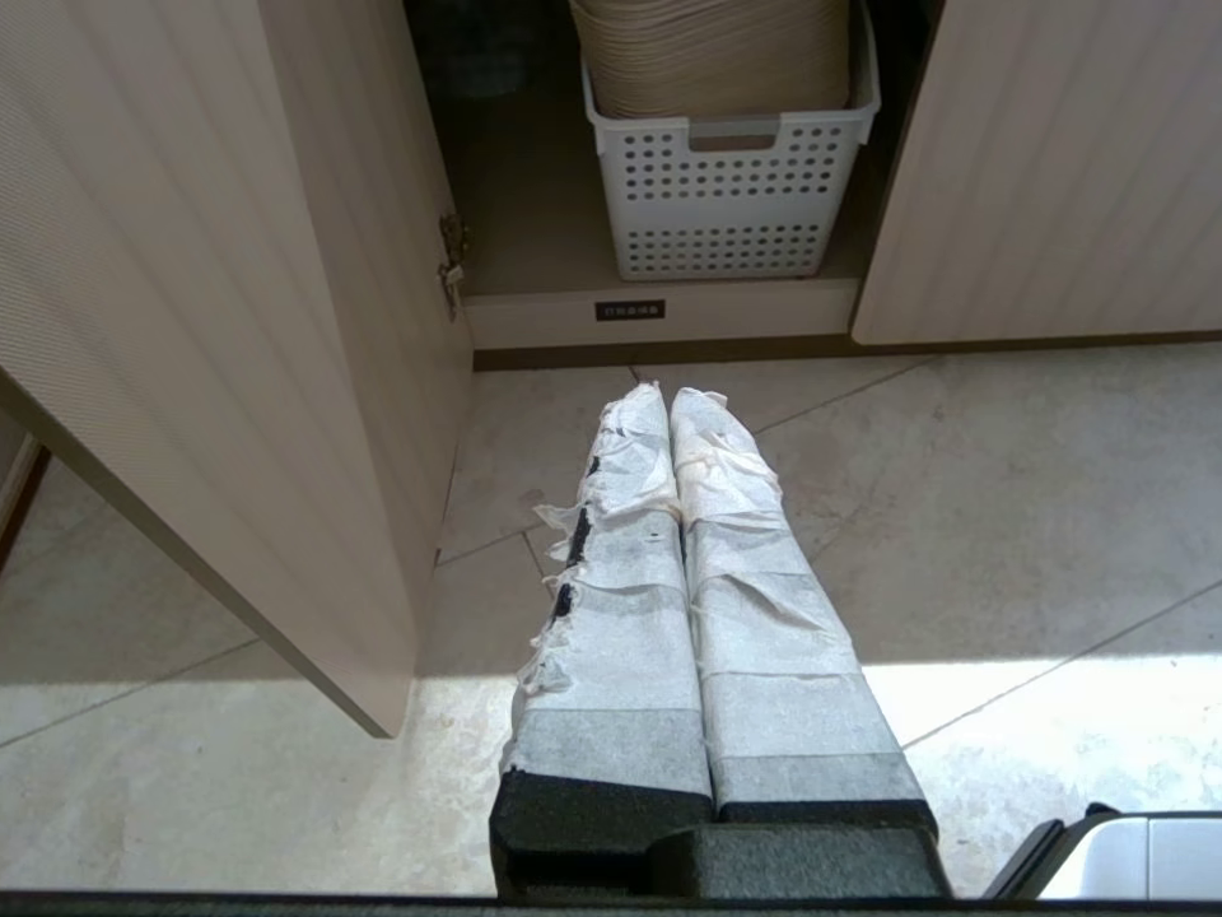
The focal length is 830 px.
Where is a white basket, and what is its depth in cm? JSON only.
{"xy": [718, 214], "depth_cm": 82.1}
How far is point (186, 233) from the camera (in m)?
0.381
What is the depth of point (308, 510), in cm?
50.9
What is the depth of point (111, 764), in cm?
72.7
